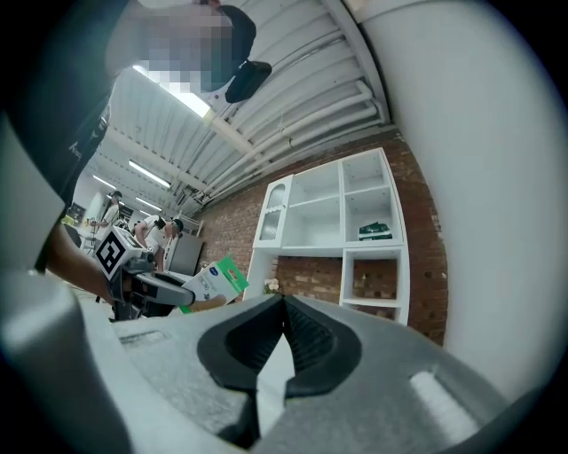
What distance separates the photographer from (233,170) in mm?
2153

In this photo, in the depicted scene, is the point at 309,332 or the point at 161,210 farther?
the point at 161,210

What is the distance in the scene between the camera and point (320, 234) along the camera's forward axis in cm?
105.9

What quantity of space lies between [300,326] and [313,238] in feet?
3.39

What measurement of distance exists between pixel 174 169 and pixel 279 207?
3563mm

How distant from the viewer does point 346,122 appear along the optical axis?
1101mm

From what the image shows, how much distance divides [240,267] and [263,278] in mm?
669

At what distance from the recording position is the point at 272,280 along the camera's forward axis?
111.1cm

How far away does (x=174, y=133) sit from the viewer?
1.84 meters

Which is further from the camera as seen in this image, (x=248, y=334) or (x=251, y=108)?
(x=251, y=108)

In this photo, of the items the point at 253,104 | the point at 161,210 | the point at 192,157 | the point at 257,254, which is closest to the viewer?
the point at 257,254

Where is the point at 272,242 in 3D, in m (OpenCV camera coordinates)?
(-0.089, 0.117, 0.986)

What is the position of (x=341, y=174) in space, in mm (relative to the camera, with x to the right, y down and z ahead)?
(394, -363, 847)

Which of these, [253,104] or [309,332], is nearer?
[309,332]

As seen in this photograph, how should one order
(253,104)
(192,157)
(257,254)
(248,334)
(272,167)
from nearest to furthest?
(248,334), (257,254), (253,104), (272,167), (192,157)

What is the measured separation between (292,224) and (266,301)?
95.6 centimetres

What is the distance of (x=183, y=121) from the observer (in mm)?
1631

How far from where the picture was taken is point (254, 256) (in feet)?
3.58

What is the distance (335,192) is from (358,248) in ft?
2.15

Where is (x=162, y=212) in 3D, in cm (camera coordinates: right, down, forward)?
(-547.4, -65.4, 482.7)

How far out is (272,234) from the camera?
102.3 cm

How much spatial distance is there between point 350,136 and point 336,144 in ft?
0.62

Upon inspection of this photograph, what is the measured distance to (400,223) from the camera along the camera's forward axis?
520mm
